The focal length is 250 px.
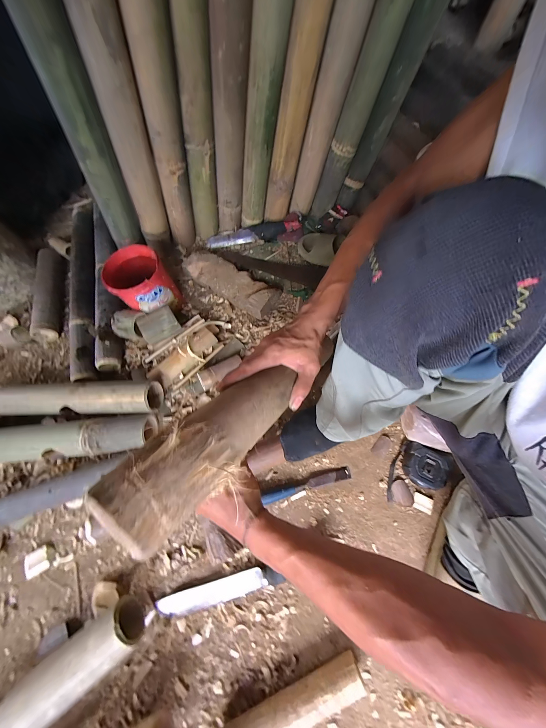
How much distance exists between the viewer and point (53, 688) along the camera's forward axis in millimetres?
378

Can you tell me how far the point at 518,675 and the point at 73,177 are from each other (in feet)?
4.773

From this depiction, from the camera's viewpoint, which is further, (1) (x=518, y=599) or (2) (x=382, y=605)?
(1) (x=518, y=599)

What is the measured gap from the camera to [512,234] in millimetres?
119

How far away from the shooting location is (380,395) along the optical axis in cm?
30.8

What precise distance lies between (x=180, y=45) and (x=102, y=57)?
0.456ft

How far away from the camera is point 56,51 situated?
0.388 metres

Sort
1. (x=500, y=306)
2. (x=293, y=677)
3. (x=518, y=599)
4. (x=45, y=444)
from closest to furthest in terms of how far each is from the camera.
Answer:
(x=500, y=306), (x=518, y=599), (x=293, y=677), (x=45, y=444)

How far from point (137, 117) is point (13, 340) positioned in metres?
0.654

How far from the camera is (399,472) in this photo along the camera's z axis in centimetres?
54.1

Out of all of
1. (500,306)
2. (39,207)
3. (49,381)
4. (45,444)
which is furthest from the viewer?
(39,207)

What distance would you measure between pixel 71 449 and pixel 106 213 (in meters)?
0.586

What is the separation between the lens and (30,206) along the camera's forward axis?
94.0 centimetres

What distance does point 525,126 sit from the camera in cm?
19.6

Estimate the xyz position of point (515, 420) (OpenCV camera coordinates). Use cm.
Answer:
(24.2, 5.6, 24.6)

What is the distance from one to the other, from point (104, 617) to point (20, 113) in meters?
1.308

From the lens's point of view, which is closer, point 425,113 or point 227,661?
point 227,661

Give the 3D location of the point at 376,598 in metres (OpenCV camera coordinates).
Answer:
(0.086, 0.196, 0.207)

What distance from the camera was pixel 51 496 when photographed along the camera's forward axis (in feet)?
1.645

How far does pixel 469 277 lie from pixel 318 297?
22.6 centimetres

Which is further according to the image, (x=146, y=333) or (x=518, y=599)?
(x=146, y=333)

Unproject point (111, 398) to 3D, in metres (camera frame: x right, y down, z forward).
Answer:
(-0.359, 0.077, 0.550)

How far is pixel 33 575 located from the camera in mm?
492
